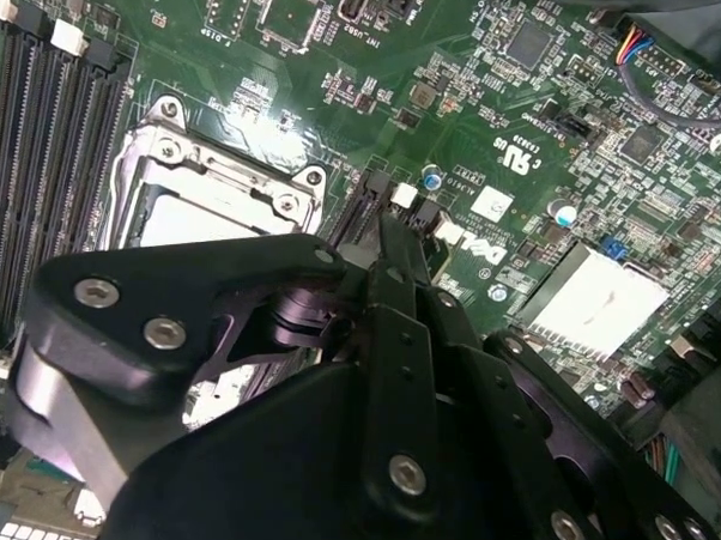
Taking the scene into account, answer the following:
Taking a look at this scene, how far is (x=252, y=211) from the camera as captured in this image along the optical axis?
0.179 metres

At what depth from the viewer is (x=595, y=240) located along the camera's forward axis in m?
0.195

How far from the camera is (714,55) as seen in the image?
15.9 cm

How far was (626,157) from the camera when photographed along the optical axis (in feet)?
0.582

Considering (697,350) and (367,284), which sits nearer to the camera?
(367,284)

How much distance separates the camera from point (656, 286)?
0.646ft

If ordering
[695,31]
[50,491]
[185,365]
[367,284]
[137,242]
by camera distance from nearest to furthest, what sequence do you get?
1. [185,365]
2. [367,284]
3. [695,31]
4. [137,242]
5. [50,491]

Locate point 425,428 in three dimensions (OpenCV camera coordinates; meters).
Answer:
(0.010, 0.025, 0.075)

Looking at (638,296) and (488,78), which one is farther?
(638,296)

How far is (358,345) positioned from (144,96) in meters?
0.123

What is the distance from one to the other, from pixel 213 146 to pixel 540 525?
153mm

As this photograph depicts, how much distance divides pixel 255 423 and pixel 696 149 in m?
0.189

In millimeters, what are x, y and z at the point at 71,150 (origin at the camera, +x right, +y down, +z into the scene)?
(-105, -44, 170)

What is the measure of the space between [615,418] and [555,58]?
0.182 meters

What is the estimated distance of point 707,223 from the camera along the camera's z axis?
0.192 m

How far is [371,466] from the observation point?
6.4 cm

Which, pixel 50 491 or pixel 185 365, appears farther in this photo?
pixel 50 491

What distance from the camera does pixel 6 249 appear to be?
0.625 ft

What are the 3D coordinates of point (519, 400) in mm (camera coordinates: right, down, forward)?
(32, 26, 95)

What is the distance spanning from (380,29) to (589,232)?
11.5cm

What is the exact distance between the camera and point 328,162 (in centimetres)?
17.6

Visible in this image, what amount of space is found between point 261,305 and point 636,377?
0.202 m

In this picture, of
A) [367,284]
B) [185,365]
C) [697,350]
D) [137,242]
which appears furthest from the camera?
[697,350]
